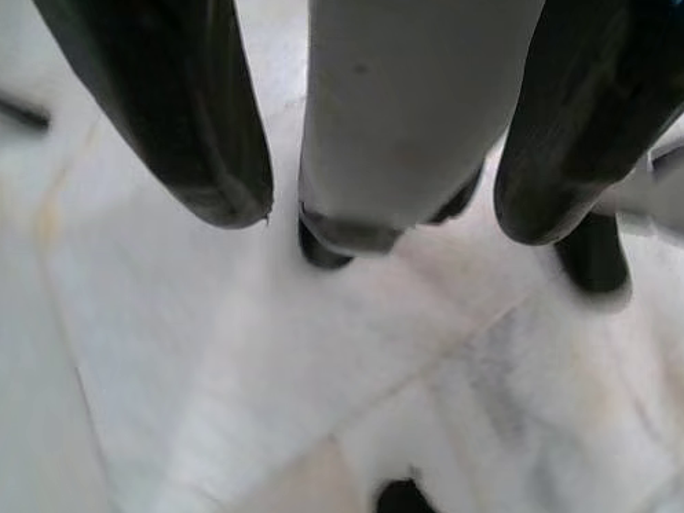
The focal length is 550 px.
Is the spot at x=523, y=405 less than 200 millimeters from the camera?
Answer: no
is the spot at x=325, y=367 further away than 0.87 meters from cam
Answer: no
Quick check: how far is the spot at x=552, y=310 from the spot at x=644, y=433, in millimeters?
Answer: 175 millimeters
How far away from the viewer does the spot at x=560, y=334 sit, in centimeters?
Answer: 59.8 centimeters
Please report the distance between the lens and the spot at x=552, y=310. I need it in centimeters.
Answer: 60.1 centimeters
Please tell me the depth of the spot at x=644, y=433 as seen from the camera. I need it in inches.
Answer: 23.3 inches
